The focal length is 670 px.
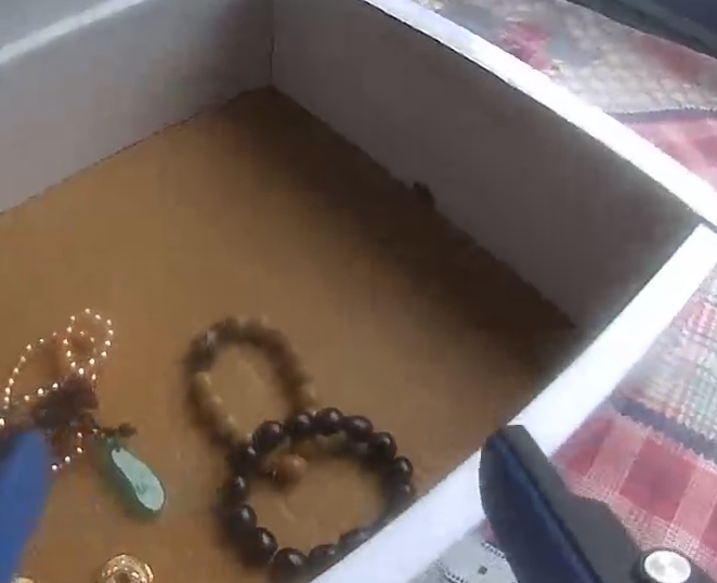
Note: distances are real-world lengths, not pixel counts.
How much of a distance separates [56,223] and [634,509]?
330mm

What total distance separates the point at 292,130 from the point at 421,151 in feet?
0.304

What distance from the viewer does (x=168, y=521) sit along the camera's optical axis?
25.2 cm

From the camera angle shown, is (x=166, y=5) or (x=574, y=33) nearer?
(x=166, y=5)

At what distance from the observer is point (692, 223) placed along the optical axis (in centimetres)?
23.5

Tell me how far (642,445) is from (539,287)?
95mm

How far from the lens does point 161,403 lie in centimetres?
28.5

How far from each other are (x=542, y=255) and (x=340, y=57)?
0.156m

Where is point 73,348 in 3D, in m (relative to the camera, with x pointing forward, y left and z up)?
(0.299, 0.136, -0.029)

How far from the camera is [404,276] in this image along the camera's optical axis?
333mm

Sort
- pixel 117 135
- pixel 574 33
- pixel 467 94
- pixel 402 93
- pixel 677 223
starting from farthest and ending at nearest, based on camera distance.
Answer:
pixel 574 33
pixel 117 135
pixel 402 93
pixel 467 94
pixel 677 223

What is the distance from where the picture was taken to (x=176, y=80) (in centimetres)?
37.8

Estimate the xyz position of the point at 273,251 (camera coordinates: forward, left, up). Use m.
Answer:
(0.341, 0.044, 0.020)

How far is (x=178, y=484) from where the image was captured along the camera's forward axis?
262mm

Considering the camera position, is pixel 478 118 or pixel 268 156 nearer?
pixel 478 118

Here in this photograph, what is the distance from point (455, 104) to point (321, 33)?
0.103m

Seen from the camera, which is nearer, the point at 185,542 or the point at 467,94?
the point at 185,542

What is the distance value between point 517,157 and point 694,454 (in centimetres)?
16.2

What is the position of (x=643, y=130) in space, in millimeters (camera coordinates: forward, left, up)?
(413, -196, 104)

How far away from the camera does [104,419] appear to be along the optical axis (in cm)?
27.8

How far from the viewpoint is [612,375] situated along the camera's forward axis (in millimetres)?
191

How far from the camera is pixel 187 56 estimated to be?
372mm

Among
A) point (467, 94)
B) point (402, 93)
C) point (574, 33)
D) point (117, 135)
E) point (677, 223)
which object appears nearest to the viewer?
point (677, 223)
